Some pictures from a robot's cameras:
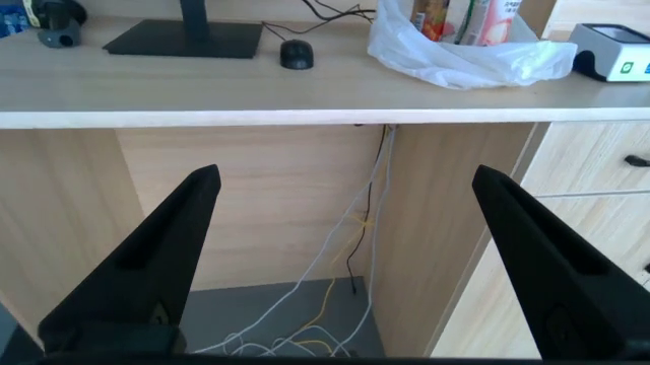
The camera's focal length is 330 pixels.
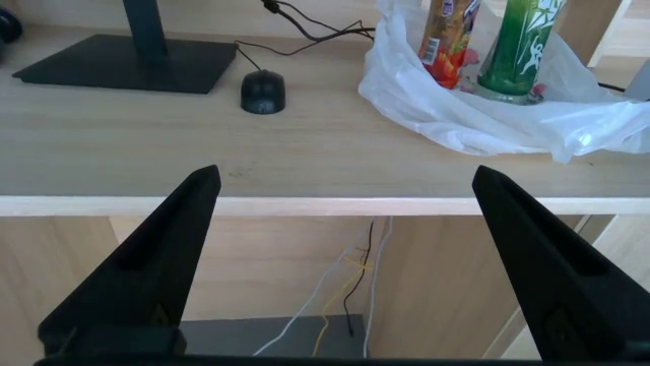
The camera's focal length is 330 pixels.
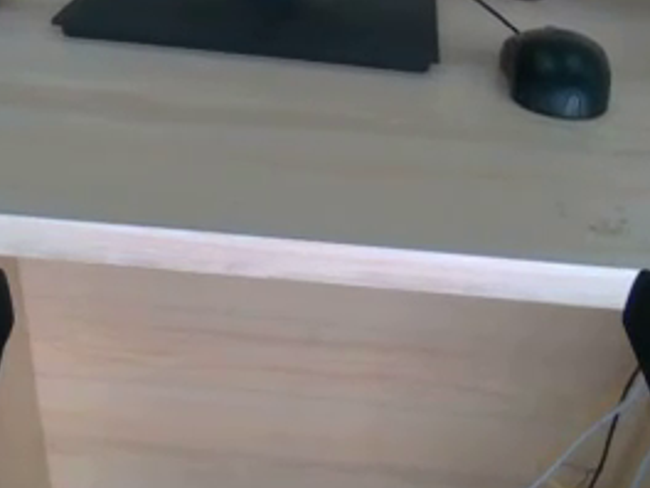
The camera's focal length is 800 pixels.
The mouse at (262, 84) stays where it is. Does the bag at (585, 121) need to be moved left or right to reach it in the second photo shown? left
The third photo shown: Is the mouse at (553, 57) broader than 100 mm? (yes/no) no
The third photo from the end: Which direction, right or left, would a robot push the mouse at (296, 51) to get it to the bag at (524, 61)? right
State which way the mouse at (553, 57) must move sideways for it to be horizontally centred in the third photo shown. left
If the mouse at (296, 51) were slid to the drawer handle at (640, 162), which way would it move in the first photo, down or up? down
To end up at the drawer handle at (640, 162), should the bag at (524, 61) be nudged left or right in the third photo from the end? right
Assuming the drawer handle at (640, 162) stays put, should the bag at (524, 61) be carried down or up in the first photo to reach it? down
